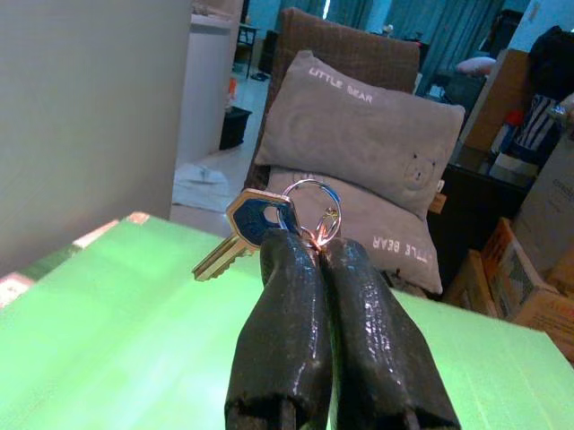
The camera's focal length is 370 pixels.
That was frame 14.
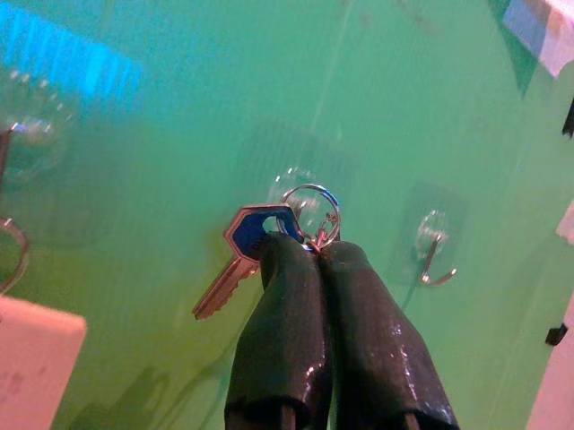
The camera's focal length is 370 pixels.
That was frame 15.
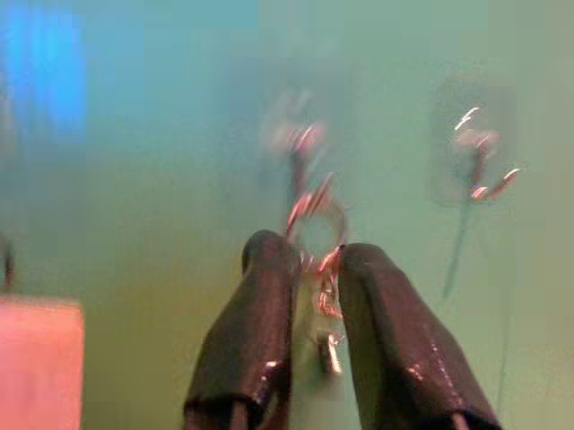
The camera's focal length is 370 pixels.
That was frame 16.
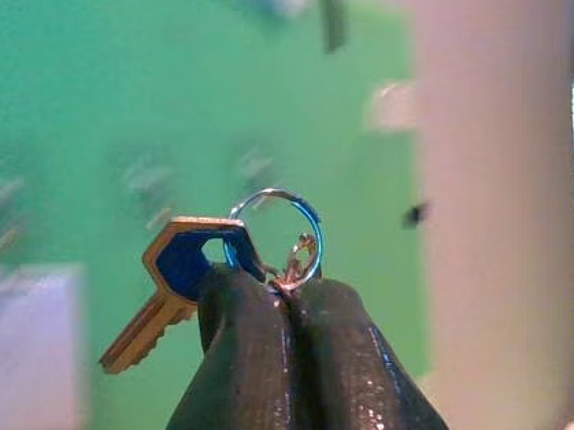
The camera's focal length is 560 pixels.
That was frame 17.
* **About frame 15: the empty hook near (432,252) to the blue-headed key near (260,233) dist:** 13.3 centimeters
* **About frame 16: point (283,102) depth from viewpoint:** 11.7 centimeters
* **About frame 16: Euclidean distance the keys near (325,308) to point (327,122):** 6.4 centimeters
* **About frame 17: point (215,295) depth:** 9.0 centimeters
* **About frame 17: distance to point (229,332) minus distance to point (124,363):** -4.9 centimeters
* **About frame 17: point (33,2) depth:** 20.5 centimeters
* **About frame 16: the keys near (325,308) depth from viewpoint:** 12.7 centimeters
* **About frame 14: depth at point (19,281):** 35.7 centimeters
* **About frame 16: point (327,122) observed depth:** 12.5 centimeters
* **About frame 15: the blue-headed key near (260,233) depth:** 11.0 centimeters
